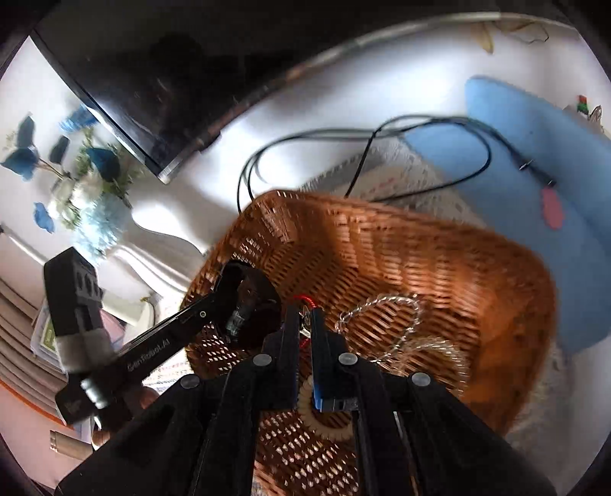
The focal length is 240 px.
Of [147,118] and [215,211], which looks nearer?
[147,118]

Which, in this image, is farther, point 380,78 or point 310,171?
point 310,171

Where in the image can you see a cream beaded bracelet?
(325,424)

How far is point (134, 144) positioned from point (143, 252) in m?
0.155

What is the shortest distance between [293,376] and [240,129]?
0.974ft

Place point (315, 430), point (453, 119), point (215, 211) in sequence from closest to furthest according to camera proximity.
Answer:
1. point (315, 430)
2. point (453, 119)
3. point (215, 211)

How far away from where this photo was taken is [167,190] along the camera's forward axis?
0.309m

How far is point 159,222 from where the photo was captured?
34.3 cm

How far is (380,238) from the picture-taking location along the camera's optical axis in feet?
0.542

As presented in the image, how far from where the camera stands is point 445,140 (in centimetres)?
24.3

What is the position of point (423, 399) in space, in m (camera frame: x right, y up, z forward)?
(0.035, -0.043, 0.053)

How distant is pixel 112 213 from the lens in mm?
201

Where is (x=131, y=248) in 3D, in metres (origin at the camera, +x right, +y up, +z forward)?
(-0.233, 0.007, 0.253)

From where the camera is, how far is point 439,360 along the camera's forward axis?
0.391 feet

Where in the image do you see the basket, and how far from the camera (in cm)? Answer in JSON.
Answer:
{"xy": [439, 267], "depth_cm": 13.4}

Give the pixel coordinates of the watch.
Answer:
[254, 305]

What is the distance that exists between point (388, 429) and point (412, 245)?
0.401 feet

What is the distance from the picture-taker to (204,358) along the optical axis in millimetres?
185

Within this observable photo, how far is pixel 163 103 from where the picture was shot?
0.142 meters
